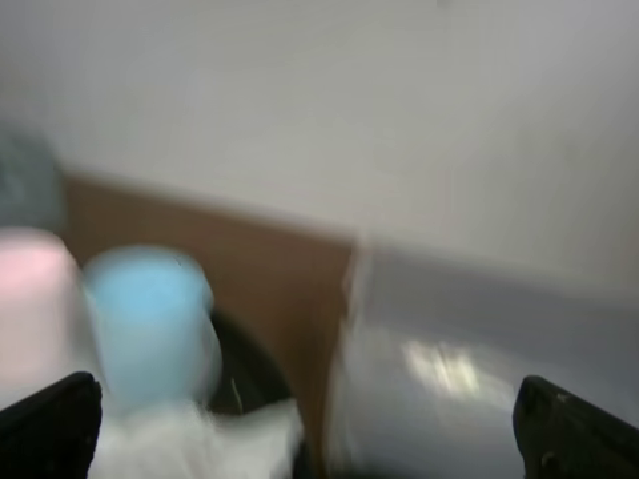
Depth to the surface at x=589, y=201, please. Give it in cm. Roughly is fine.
The surface at x=589, y=201 sits 56 centimetres from the camera.

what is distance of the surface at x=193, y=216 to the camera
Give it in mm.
The surface at x=193, y=216 appears at a camera distance of 624 millimetres.

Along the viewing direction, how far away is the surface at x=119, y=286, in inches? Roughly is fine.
The surface at x=119, y=286 sits 12 inches from the camera.

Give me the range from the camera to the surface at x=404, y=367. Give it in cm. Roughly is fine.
From the viewpoint of this photo, the surface at x=404, y=367 is 40 centimetres away.

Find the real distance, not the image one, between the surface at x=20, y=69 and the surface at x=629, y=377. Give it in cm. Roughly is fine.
Taking depth into account, the surface at x=20, y=69 and the surface at x=629, y=377 are 86 centimetres apart.

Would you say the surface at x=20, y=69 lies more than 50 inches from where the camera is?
Nope

